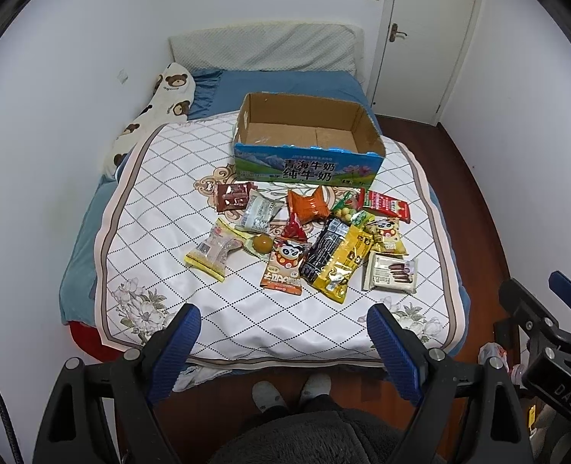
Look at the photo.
depth margin pixel x=347, y=90 over the open cardboard box at pixel x=366, y=124: 34.9 inches
range to pixel x=318, y=137: 23.2 inches
depth to the snacks at pixel x=303, y=237: 16.7 inches
camera depth of pixel x=447, y=192: 60.7 inches
